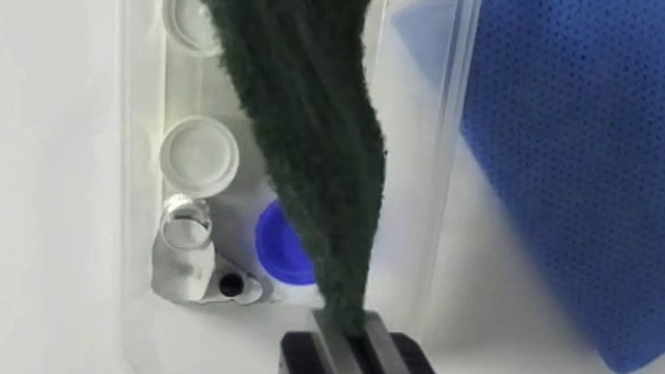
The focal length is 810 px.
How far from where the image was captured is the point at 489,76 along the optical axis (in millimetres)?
330

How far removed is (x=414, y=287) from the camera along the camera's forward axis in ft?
1.18

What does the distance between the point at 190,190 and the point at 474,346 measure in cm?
15.2

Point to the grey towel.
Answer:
(313,95)

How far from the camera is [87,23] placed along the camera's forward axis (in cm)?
30.3

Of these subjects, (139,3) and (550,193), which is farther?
(550,193)

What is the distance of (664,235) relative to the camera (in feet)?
1.17

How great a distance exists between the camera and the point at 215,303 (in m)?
0.35

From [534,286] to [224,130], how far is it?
0.16 metres

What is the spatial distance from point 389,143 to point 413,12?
5.1 centimetres

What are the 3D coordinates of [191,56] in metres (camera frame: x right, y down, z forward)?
(-0.054, -0.050, 0.312)

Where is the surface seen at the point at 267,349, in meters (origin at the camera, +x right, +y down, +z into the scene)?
(-0.029, 0.073, 0.357)

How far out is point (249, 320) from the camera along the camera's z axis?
1.153 ft

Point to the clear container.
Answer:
[208,358]

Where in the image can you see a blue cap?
(283, 246)

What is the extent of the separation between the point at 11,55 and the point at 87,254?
0.280 feet

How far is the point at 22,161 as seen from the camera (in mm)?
312

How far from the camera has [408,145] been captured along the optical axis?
340mm

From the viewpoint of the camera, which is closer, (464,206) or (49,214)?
(49,214)

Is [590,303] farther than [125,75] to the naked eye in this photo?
Yes
